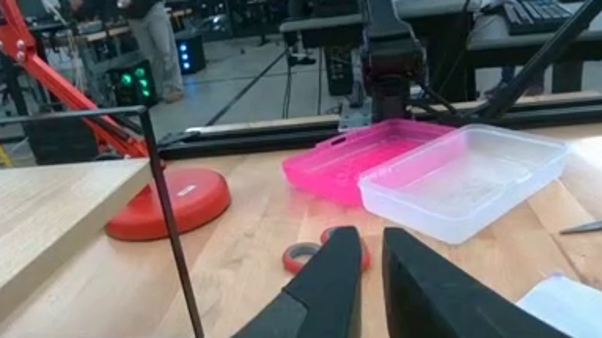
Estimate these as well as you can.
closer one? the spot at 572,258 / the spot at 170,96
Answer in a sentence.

Pretty sure it's the spot at 572,258.

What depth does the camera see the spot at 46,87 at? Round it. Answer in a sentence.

It's roughly 60 centimetres from the lens.

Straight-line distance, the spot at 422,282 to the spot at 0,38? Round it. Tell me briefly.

Best guess: 64 centimetres.

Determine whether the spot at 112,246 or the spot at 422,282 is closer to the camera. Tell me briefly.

Should be the spot at 422,282.

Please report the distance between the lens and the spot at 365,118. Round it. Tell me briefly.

78 centimetres from the camera.

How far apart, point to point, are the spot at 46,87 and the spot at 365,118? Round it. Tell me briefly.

About 43 centimetres apart.

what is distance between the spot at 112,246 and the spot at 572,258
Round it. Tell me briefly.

Best guess: 44 centimetres.

